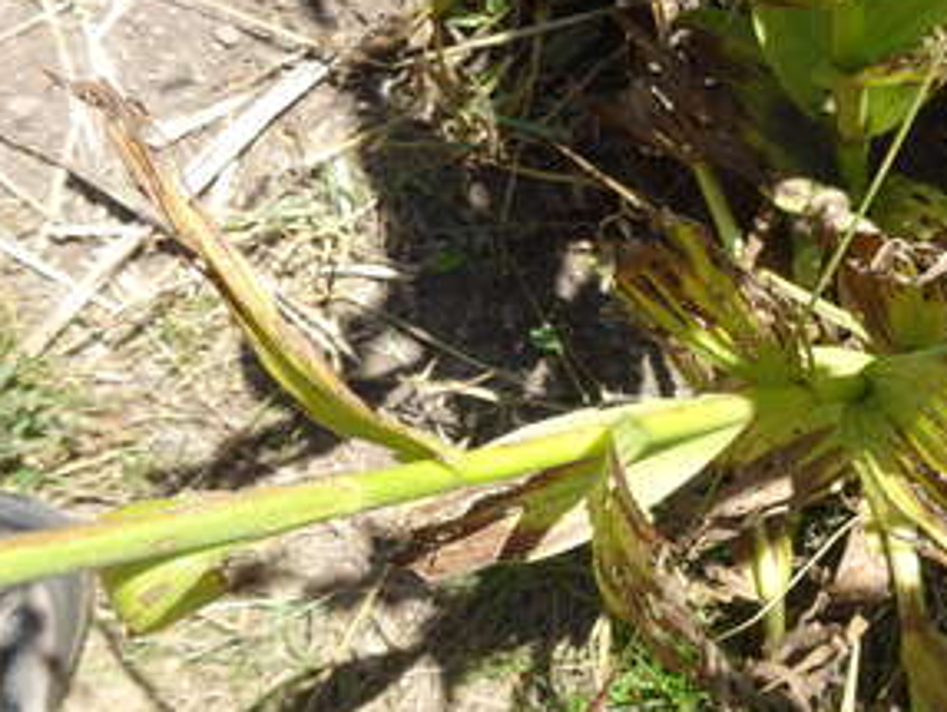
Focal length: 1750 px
Query: Can you tell me whether the curled dry leaf at [249, 293] or the small twig at [193, 183] is closer to the camera?
A. the small twig B. the curled dry leaf
Result: B.
Query: How long does the small twig at [193, 183] measure from end to end?
A. 73 mm B. 155 mm C. 16 mm D. 34 mm
Result: B.
Query: Give me the range from the camera to the broad green leaf at [561, 498].
A. 294 mm B. 1612 mm C. 518 mm D. 914 mm
Result: C.
